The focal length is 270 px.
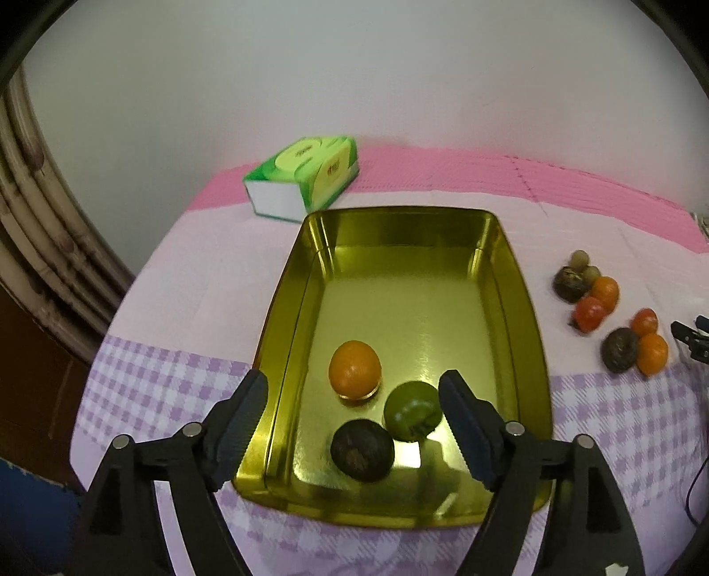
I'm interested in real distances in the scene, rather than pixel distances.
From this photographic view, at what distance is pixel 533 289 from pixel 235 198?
0.446m

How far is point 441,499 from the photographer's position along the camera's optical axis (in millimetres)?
140

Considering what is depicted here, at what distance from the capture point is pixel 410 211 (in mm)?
243

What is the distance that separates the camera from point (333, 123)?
0.413 meters

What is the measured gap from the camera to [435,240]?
0.867 feet

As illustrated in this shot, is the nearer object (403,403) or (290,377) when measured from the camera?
(403,403)

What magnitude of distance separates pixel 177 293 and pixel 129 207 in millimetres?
627

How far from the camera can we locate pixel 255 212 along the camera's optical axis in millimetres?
355

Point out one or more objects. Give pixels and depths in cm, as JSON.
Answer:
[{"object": "cloth", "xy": [177, 275], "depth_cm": 31.1}, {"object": "gold tin tray", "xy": [530, 328], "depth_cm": 15.9}, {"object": "green fruit", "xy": [412, 411], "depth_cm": 15.1}, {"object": "dark brown fruit", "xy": [362, 450], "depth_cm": 14.3}, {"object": "green tissue box", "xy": [304, 177], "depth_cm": 28.4}]

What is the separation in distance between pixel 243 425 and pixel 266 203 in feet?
1.017

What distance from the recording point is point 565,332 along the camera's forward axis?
195 millimetres

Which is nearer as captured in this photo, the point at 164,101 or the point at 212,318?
the point at 212,318

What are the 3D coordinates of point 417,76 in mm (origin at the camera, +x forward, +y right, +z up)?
(321, 104, 360)

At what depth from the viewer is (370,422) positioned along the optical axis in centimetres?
15.6

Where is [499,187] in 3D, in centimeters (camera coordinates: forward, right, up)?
(33.6, 21.6, 16.7)

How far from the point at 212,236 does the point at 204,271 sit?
2.80 inches

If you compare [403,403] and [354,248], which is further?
[354,248]

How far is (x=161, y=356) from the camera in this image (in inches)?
9.31
